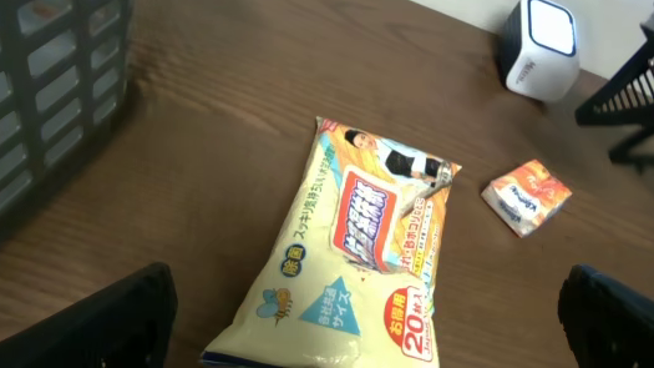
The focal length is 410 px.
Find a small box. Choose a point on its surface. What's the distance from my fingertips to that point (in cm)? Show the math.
Where the fingertips would meet: at (361, 287), depth ≈ 9.5 cm
Small box: at (527, 193), depth ≈ 36.5 cm
Forward = object depth - fingertip depth = 36.5 - 9.5 = 27.0 cm
Right of the fingertips ≈ 14.7 cm
Down from the fingertips ≈ 1.1 cm
Straight-line distance = sqrt(forward^2 + right^2 + down^2) = sqrt(27.0^2 + 14.7^2 + 1.1^2) = 30.8 cm
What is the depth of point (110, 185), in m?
0.27
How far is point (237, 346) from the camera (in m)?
0.20
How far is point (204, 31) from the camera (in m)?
0.40
